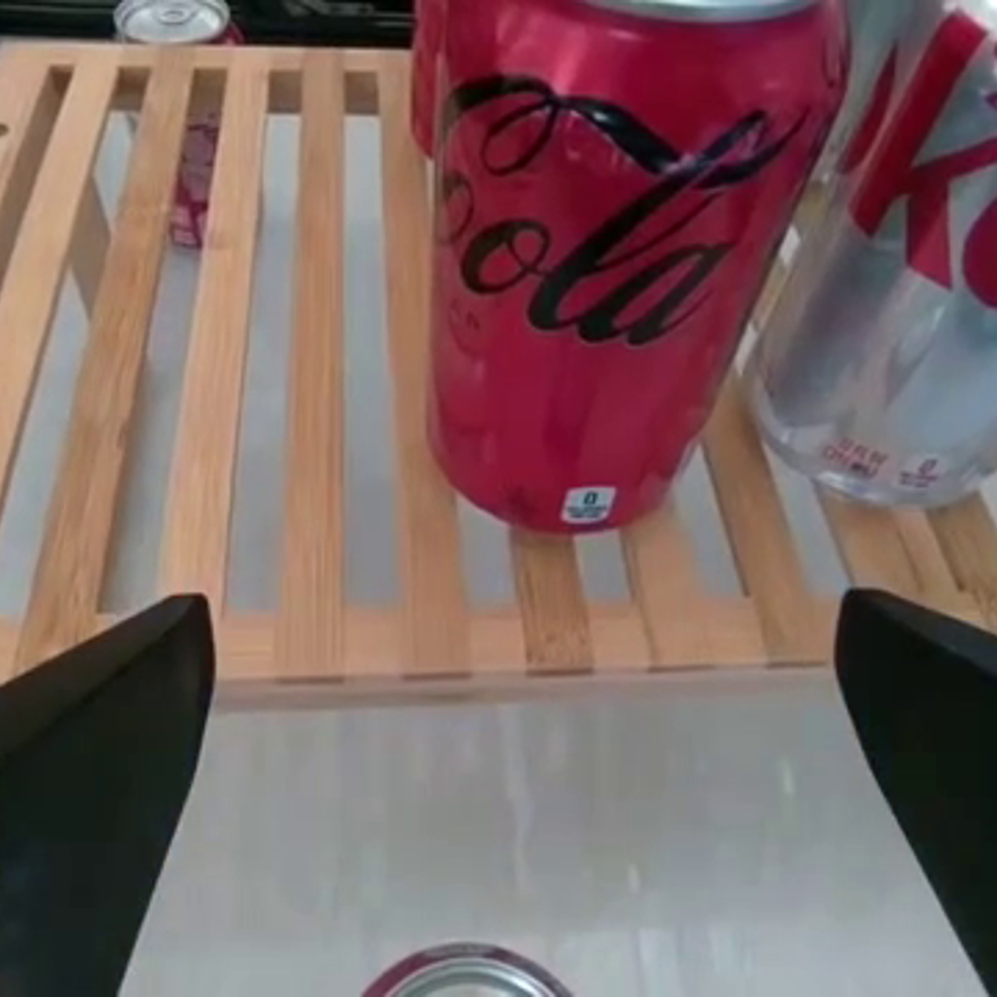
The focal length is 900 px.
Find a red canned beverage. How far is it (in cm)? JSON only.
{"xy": [635, 112], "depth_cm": 12.4}
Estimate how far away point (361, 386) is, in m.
0.251
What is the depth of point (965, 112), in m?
0.150
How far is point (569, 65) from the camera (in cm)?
12.3
